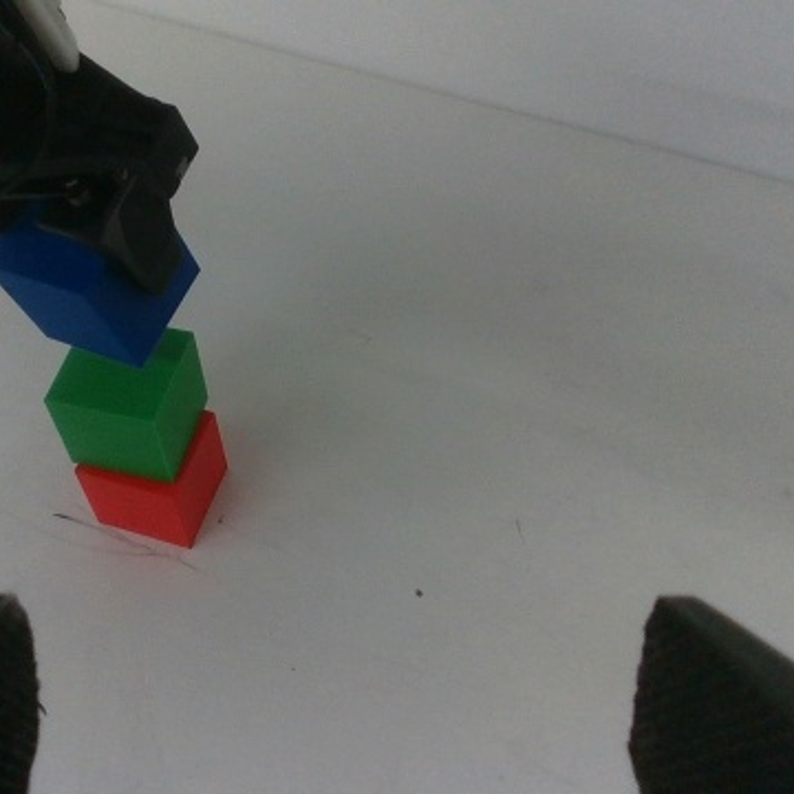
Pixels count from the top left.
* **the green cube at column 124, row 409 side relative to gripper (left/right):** left
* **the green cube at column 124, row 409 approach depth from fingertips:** 0.279 metres
